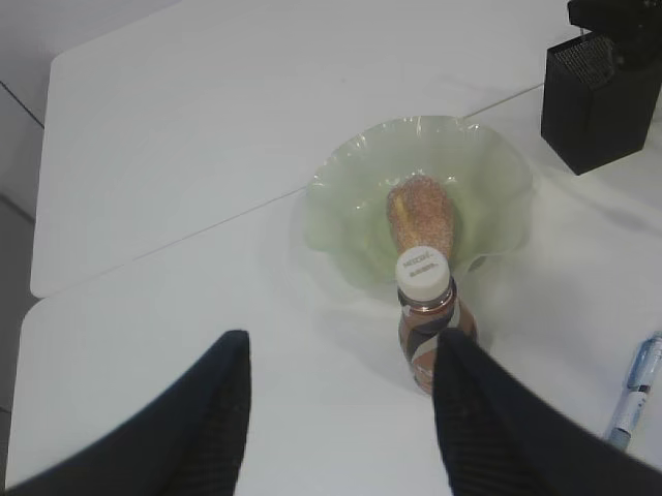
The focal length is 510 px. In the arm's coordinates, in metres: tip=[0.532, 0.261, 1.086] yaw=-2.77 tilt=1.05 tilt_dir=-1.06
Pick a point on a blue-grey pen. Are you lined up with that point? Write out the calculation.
Blue-grey pen: at (637, 402)
Going straight down, the gripper lands: below the image
Offset right in the image: about 0.151 m
Offset up in the image: about 0.085 m
Image right, in the arm's axes = (cos(yaw), sin(yaw)) = (cos(-2.77), sin(-2.77)) = (-0.932, -0.363)
Image up, in the arm's axes = (-sin(yaw), cos(yaw)) = (0.363, -0.932)
Move = offset right * image right + offset up * image up = 0.151 * (-0.932, -0.363) + 0.085 * (0.363, -0.932) = (-0.110, -0.134) m
New position = tip + move = (0.532, 0.261) + (-0.110, -0.134) = (0.422, 0.127) m
Distance to move = sqrt((-0.110)^2 + (-0.134)^2) = 0.173 m
Lined up (within 0.02 m)? 0.173 >= 0.02, so no
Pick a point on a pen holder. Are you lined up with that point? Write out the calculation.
Pen holder: at (598, 107)
Going straight down, the gripper lands: below the image
Offset right in the image: about 0.179 m
Offset up in the image: about 0.312 m
Image right, in the arm's axes = (cos(yaw), sin(yaw)) = (cos(-2.77), sin(-2.77)) = (-0.932, -0.363)
Image up, in the arm's axes = (-sin(yaw), cos(yaw)) = (0.363, -0.932)
Move = offset right * image right + offset up * image up = 0.179 * (-0.932, -0.363) + 0.312 * (0.363, -0.932) = (-0.054, -0.356) m
New position = tip + move = (0.532, 0.261) + (-0.054, -0.356) = (0.478, -0.095) m
Distance to move = sqrt((-0.054)^2 + (-0.356)^2) = 0.360 m
Lined up (within 0.02 m)? 0.360 >= 0.02, so no
